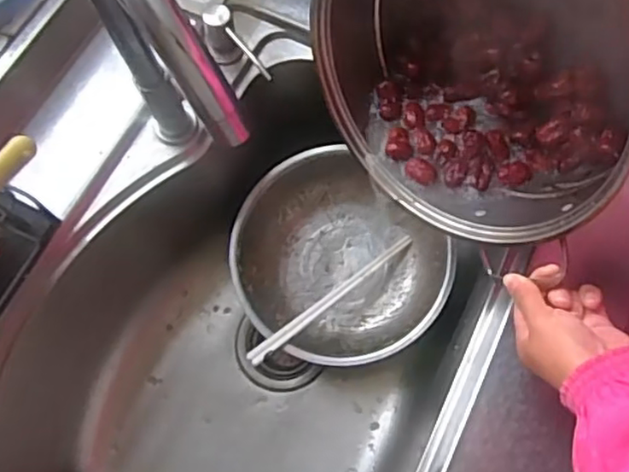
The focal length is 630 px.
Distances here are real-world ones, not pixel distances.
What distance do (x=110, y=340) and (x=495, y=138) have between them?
18.67 inches

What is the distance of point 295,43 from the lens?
649 mm

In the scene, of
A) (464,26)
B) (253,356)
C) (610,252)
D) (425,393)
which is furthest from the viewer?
(425,393)

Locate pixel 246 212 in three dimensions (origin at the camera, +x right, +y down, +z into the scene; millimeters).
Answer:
(-75, -27, 723)

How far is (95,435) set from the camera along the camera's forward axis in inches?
27.63

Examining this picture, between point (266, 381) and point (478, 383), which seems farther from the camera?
point (266, 381)

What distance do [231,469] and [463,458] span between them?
0.30 m

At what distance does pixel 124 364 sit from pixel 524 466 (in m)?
0.45

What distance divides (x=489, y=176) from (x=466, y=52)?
0.364 ft

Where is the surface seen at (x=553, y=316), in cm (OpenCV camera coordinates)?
(16.5, 5.5, 42.6)

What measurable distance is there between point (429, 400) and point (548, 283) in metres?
0.29

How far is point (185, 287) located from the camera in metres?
0.76

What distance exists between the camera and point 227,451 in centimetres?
71.5

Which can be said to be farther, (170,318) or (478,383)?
(170,318)

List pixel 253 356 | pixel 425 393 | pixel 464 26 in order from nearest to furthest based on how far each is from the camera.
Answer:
pixel 464 26 → pixel 253 356 → pixel 425 393

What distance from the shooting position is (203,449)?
2.357 ft

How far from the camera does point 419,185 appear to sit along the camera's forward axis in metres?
0.54

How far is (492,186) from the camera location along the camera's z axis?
532 millimetres

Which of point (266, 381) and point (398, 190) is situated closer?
point (398, 190)

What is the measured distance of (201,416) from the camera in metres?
0.73

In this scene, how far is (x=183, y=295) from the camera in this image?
75.7 cm

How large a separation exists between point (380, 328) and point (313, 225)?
0.488 feet

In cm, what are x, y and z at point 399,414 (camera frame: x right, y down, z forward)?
(9.7, 19.7, 70.6)
